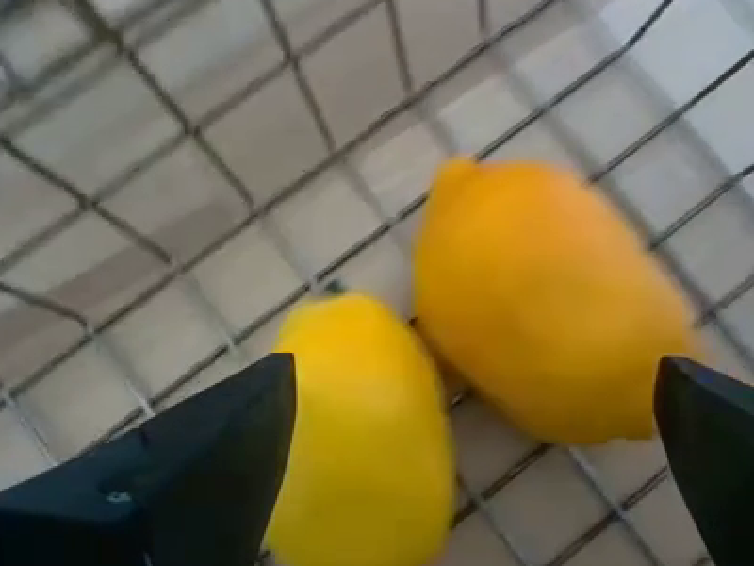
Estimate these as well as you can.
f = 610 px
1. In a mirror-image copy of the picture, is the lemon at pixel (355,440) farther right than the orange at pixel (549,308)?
yes
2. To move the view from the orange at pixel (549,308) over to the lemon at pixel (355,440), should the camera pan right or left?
left
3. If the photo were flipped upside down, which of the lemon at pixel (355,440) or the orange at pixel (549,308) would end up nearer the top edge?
the lemon
